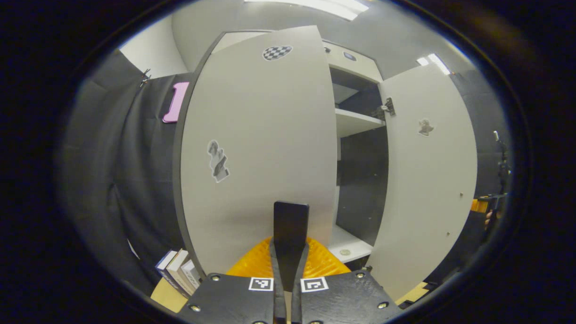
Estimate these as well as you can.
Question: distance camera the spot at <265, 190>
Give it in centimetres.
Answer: 14.6 centimeters.

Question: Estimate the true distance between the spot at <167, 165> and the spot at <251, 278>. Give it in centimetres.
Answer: 81.5 centimeters.

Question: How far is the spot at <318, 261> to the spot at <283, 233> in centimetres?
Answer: 3.9 centimeters.

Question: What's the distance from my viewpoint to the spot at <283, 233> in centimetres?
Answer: 10.8 centimeters.

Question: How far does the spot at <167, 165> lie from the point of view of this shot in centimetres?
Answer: 60.1 centimeters.

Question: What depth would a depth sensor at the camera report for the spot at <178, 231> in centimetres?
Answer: 55.3 centimeters.

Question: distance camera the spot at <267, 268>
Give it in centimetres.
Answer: 7.4 centimeters.

